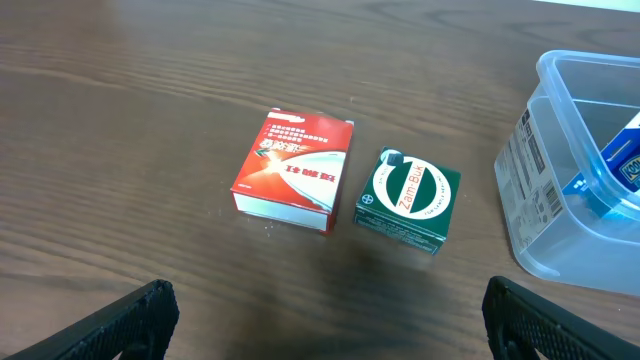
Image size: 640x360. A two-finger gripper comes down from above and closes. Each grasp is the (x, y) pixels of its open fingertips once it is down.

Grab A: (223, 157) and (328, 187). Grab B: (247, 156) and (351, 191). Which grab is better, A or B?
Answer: B

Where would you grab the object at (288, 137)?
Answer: [[227, 200], [344, 222]]

